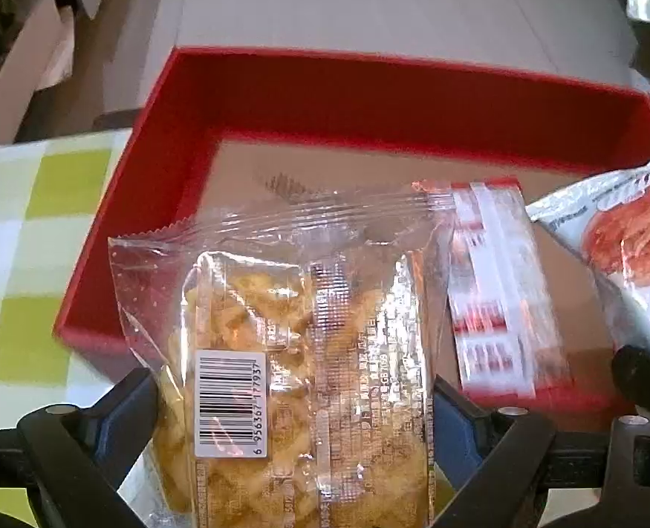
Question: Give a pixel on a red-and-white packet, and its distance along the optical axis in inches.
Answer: column 493, row 289, 10.8in

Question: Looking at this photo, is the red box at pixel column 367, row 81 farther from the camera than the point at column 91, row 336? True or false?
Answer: True

